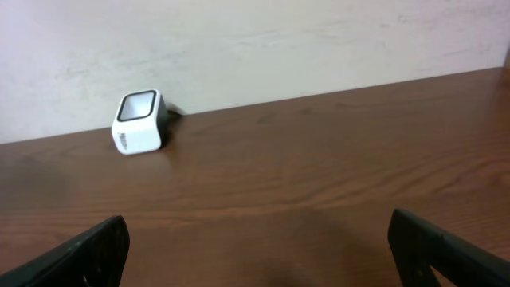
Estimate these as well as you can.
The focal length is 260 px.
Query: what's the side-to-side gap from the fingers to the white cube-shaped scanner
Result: 20.7 centimetres left.
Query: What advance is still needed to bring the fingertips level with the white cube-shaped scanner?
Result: 36.9 centimetres.
